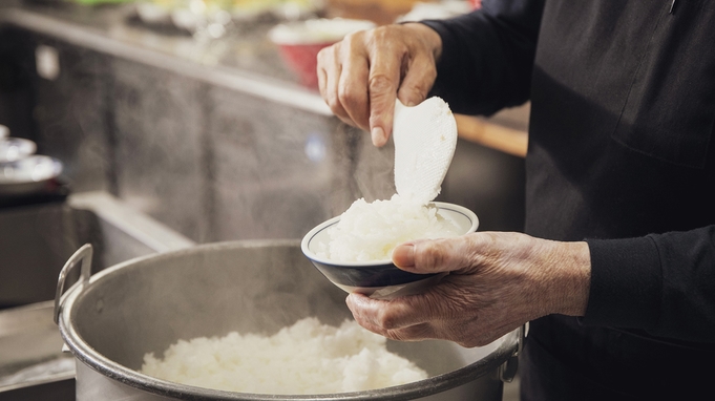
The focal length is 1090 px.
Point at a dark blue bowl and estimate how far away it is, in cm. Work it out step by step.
Location: (379, 269)
Opposite edges: (322, 273), (476, 229)
Apparent span = sqrt((476 - 322)^2 + (273 - 229)^2) = 160 px
True span ≈ 10.8 cm
Depth = focal length * true span / apparent span = 1090 * 10.8 / 160 = 73.6 cm
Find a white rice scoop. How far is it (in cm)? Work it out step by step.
Location: (423, 148)
Opposite edges: (417, 201), (429, 98)
Apparent span = sqrt((429 - 417)^2 + (201 - 98)^2) = 104 px
True span ≈ 7.6 cm
Depth = focal length * true span / apparent span = 1090 * 7.6 / 104 = 79.7 cm
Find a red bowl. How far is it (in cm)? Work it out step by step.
Location: (311, 43)
Opposite edges: (282, 57), (370, 21)
Apparent span = sqrt((370 - 282)^2 + (57 - 21)^2) = 95 px
True span ≈ 12.6 cm
Depth = focal length * true span / apparent span = 1090 * 12.6 / 95 = 144.6 cm
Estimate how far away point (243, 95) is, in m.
1.524
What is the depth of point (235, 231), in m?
1.625
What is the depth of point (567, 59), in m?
0.937
